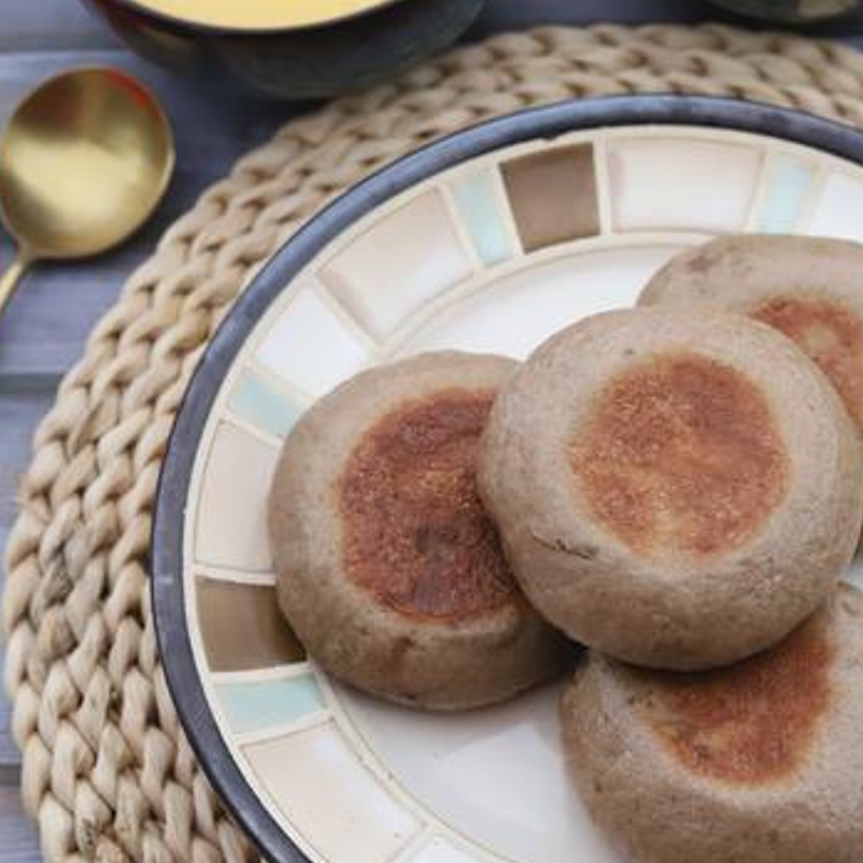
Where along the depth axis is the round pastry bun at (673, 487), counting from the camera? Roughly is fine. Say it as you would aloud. forty-seven centimetres
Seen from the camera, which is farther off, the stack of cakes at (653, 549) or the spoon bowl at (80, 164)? the spoon bowl
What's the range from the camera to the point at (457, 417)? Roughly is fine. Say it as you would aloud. fifty centimetres
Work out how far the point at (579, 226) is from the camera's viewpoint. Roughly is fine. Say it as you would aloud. fifty-four centimetres
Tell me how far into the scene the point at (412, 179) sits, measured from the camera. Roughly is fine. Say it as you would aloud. fifty-four centimetres
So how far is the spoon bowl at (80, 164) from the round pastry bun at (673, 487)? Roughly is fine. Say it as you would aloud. nineteen centimetres
